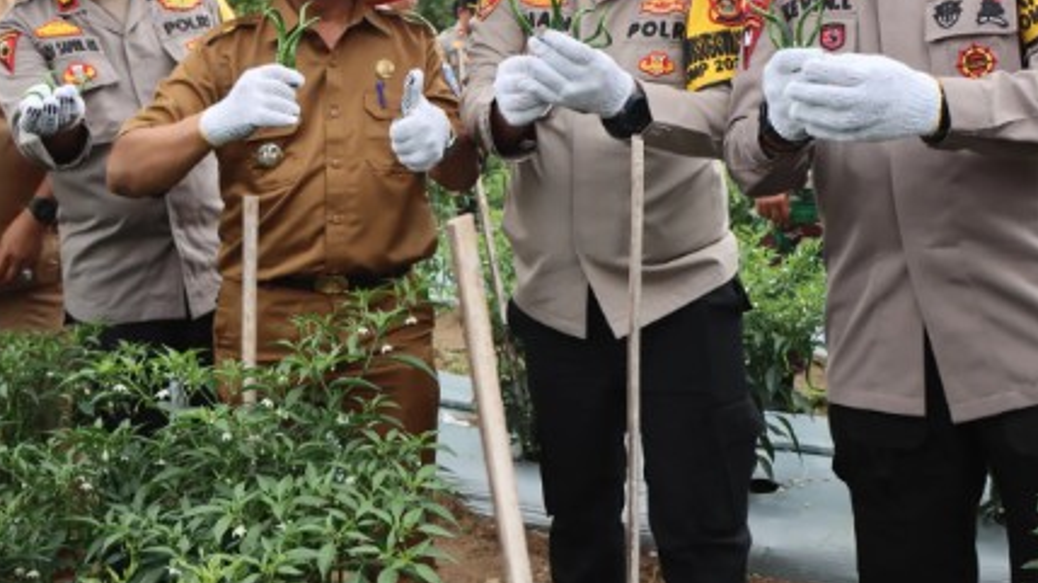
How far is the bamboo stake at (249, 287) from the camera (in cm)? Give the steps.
Edge pixels: (250, 194), (248, 404)
True span ≈ 37.6 cm
Span in pixels = √((250 − 248)² + (404 − 194)²) = 210 px
Focal length ≈ 1160 px
Distance from the camera = focal length × true span ÷ span in pixels = 1160 × 37.6 ÷ 210 = 207.7 cm
